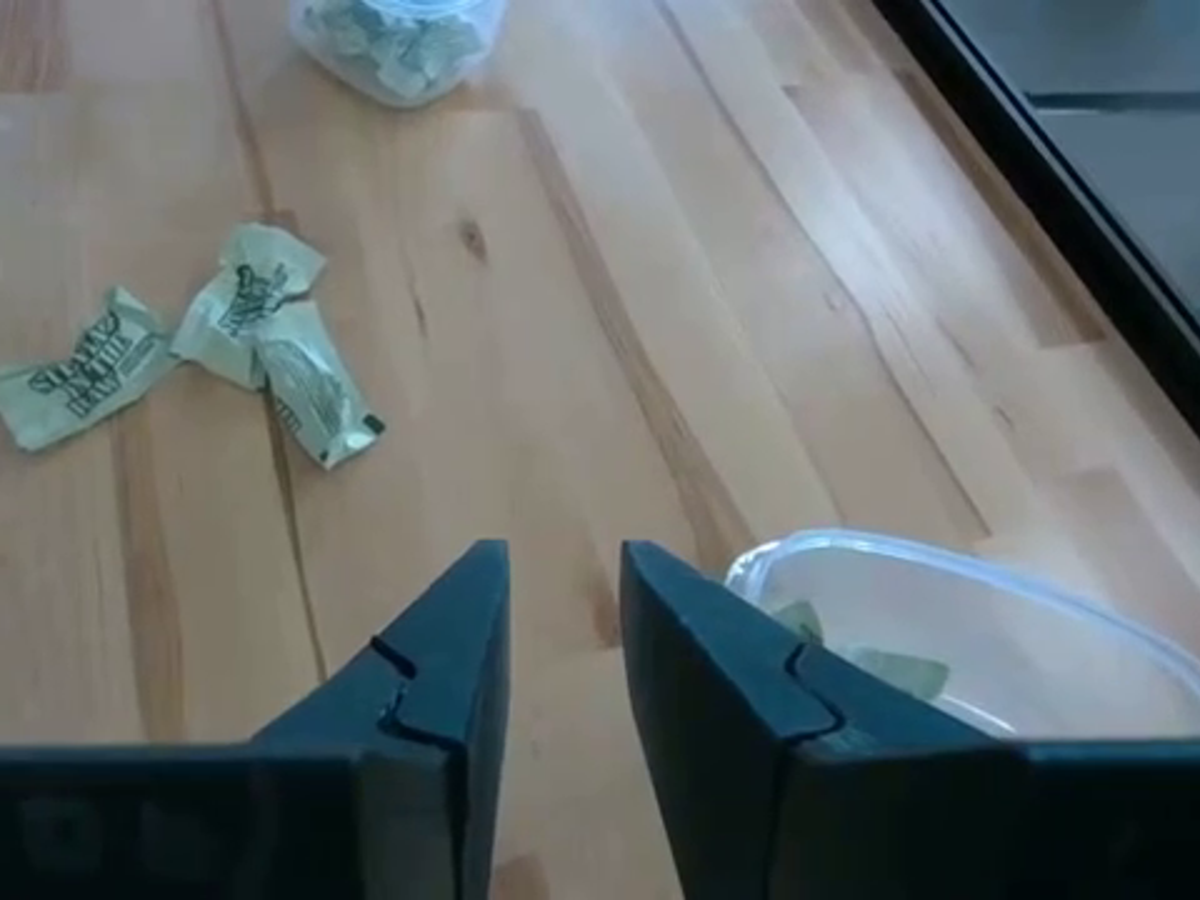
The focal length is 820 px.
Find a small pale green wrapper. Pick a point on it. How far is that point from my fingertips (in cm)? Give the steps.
Where the fingertips would meet: at (583, 583), depth ≈ 10.9 cm
Small pale green wrapper: at (51, 398), depth ≈ 22.7 cm
Forward = object depth - fingertip depth = 22.7 - 10.9 = 11.8 cm
Right of the fingertips ≈ -13.7 cm
Down from the fingertips ≈ -3.1 cm
Straight-line distance = sqrt(forward^2 + right^2 + down^2) = sqrt(11.8^2 + (-13.7)^2 + (-3.1)^2) = 18.3 cm
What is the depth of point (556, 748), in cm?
21.6
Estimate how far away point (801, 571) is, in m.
0.215
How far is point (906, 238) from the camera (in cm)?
35.1
